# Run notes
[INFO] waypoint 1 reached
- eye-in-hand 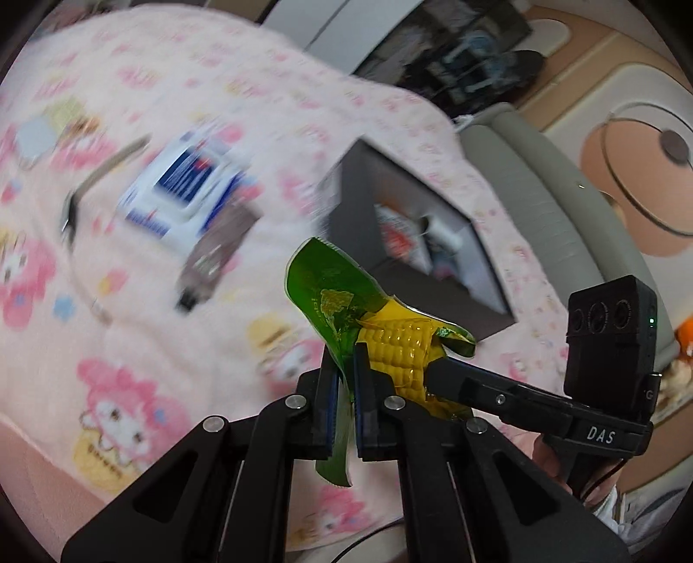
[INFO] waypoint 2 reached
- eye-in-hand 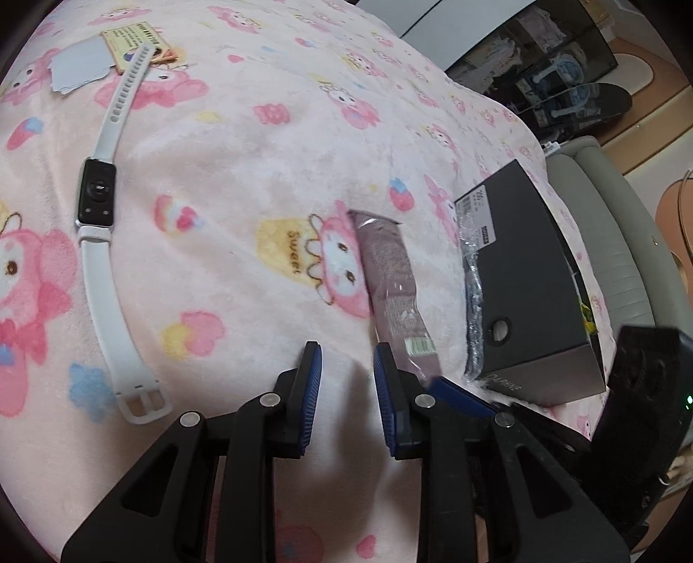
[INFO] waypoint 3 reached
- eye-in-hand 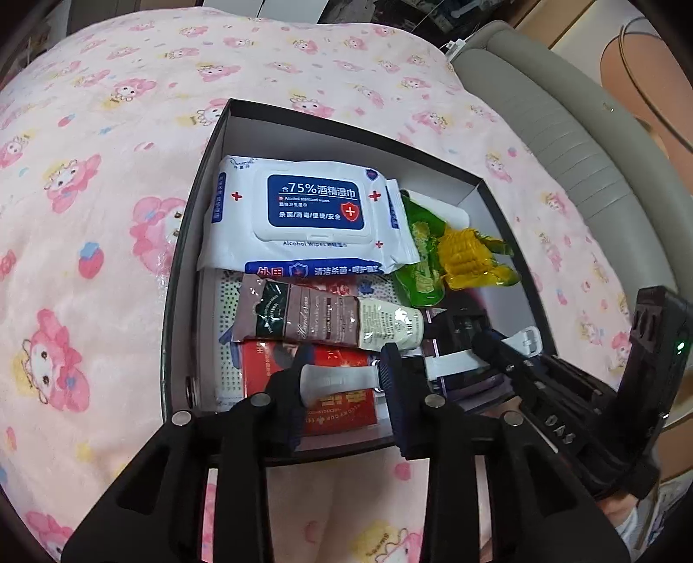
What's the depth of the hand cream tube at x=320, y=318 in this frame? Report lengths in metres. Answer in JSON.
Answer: {"value_m": 0.166}
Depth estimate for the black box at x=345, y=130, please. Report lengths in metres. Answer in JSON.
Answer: {"value_m": 0.210}
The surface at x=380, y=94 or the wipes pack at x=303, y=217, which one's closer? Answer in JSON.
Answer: {"value": "wipes pack at x=303, y=217"}
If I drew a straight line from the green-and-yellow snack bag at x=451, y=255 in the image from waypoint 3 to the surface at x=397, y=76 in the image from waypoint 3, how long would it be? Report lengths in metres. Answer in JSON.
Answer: {"value_m": 0.674}
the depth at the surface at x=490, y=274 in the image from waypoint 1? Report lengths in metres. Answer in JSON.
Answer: {"value_m": 0.426}
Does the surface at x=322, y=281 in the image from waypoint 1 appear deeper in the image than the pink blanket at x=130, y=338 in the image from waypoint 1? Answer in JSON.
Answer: {"value": false}
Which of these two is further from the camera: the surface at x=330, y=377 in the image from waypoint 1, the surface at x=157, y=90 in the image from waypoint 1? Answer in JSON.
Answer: {"value": "surface at x=157, y=90 in the image from waypoint 1"}
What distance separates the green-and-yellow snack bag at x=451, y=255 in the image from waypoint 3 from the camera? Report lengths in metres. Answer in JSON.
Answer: {"value_m": 0.229}
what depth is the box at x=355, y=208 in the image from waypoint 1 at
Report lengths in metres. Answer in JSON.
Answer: {"value_m": 0.283}
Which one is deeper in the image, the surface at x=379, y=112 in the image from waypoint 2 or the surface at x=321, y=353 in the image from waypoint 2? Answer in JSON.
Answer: {"value": "surface at x=379, y=112 in the image from waypoint 2"}
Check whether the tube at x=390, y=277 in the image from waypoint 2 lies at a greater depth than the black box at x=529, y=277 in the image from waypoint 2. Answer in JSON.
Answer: {"value": false}
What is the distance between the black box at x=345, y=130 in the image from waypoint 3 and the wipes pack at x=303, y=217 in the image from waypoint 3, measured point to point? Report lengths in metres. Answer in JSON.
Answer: {"value_m": 0.097}
